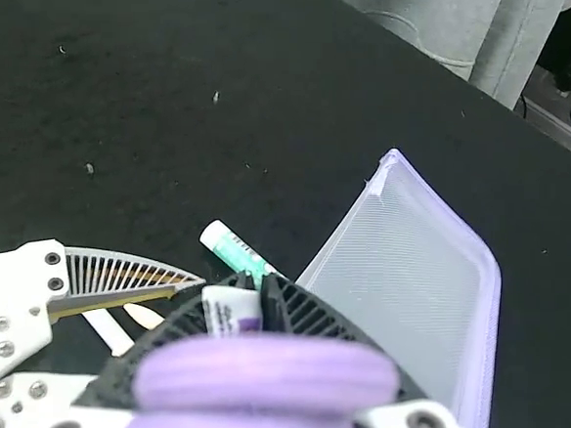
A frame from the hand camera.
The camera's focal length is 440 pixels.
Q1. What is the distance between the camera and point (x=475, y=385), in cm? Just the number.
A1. 30.1

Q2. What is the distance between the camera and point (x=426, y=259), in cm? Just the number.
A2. 33.7

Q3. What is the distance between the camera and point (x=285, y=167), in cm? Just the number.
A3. 36.0

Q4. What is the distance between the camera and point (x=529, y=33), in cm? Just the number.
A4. 61.1

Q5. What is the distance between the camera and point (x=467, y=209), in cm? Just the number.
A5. 36.0

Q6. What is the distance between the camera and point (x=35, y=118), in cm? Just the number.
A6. 35.5

